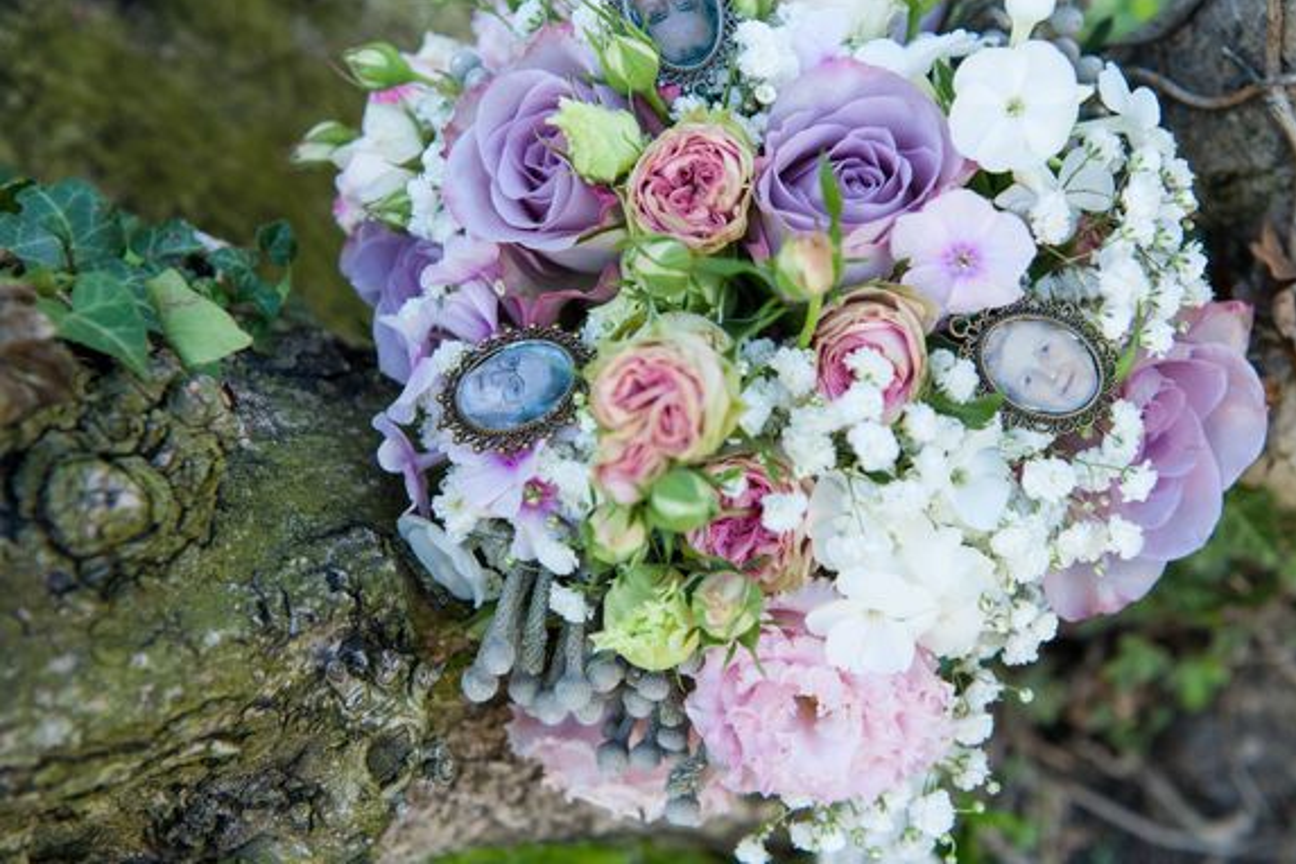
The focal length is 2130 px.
Q: How far does the purple rose near (1181, 458) extend at its longest? In centimeters, please. Leave out the unit.
A: 7.7
Q: Quick check: width of the beaded locket frame near (1041, 313)? In centimeters, please. Leave out the unit.
A: 2.9
Q: How far is the purple rose near (1181, 458) to the beaded locket frame near (1041, 313)? In centimeters, please. Leave out the unit.
A: 5.1
